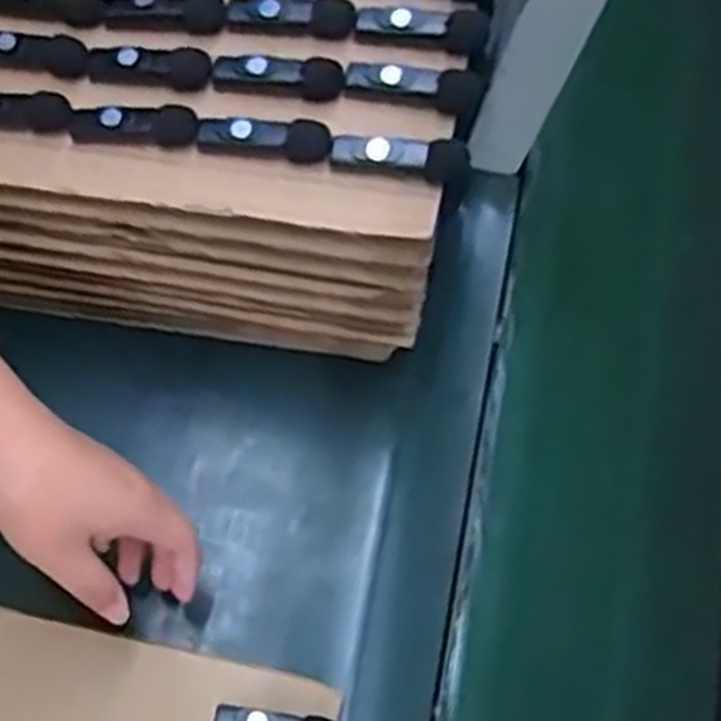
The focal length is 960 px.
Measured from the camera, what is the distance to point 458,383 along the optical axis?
640 mm

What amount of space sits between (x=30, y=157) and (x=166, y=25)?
10.0 centimetres

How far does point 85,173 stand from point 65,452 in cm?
14.4

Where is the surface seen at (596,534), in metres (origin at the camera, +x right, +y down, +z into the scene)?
(0.158, 0.121, 0.687)

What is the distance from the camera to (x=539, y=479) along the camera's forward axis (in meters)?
0.709

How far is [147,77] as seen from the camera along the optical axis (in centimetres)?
49.4

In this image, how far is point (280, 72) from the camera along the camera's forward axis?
48.7cm

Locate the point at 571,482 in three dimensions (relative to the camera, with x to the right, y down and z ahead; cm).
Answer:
(14.4, 8.7, 69.9)

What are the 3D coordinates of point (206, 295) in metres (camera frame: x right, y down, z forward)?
(-0.090, -0.037, 0.557)

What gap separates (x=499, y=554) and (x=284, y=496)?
18.9 cm

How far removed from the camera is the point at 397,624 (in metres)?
0.607

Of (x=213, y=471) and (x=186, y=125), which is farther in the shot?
(x=213, y=471)

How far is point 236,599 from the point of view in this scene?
0.572 meters

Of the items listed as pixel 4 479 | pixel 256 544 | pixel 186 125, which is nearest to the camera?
pixel 4 479

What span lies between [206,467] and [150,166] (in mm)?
213

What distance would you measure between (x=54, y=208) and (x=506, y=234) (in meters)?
0.306

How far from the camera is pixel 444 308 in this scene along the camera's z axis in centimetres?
65.9

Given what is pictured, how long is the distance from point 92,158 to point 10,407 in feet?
0.454

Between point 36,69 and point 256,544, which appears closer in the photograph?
point 36,69

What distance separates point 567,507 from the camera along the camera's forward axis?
0.698m

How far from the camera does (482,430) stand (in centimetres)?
63.2

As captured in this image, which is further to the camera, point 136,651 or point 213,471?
point 213,471

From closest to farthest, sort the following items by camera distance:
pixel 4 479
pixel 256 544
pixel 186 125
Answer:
pixel 4 479, pixel 186 125, pixel 256 544
